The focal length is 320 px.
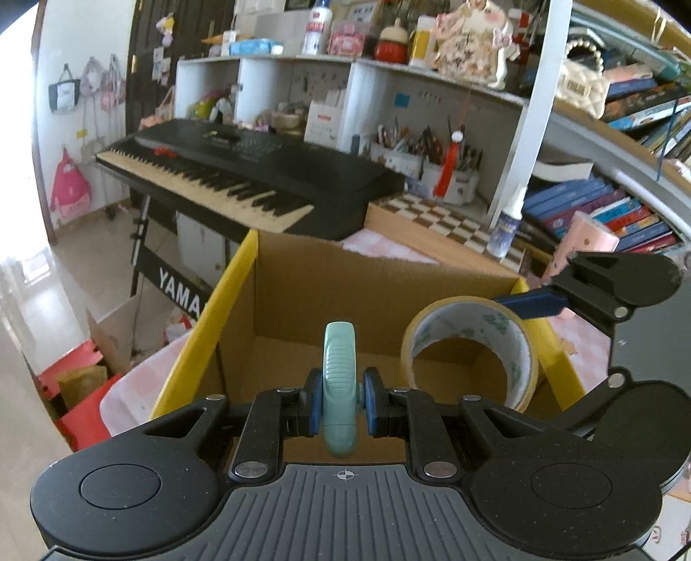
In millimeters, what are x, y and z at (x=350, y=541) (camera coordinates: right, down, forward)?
(1, 40, 41)

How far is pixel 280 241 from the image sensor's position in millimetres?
249

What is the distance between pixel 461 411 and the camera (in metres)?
0.089

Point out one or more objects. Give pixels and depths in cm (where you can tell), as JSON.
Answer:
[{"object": "black Yamaha keyboard", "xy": [242, 173], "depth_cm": 61.1}, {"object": "pink-checked desk", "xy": [380, 250]}, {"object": "checkerboard", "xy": [449, 220], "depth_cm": 53.5}, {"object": "open cardboard box", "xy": [242, 294]}, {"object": "red stool", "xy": [92, 416], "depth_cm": 58.9}, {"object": "small bottle", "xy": [510, 220], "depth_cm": 42.4}]

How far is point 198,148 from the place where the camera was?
710 millimetres

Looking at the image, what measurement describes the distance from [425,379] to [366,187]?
39.7cm

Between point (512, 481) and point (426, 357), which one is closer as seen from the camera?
point (512, 481)

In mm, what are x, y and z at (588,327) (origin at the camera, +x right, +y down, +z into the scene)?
(417, 53, 444)

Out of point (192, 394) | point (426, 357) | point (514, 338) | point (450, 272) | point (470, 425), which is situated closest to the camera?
point (470, 425)

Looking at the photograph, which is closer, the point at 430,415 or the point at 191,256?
the point at 430,415

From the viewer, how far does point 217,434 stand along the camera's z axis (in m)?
0.077

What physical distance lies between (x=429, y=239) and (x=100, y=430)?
889mm

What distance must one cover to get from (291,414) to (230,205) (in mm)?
503

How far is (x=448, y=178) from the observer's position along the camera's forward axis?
584 millimetres

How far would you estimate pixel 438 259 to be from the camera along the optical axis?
500 mm

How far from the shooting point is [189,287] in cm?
91.3

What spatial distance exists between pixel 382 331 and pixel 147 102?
6.881 feet

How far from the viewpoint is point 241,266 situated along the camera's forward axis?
0.706 ft
